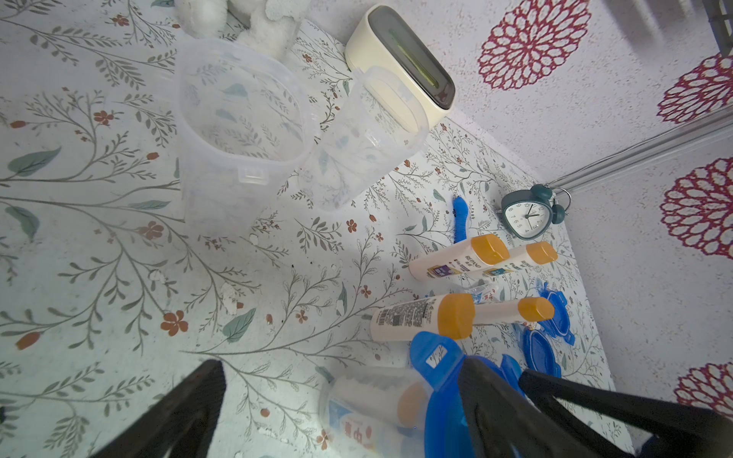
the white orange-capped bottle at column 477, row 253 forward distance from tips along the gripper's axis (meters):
0.18
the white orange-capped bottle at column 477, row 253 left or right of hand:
right
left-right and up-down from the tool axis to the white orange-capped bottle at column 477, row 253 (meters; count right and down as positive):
[0.15, 0.07]
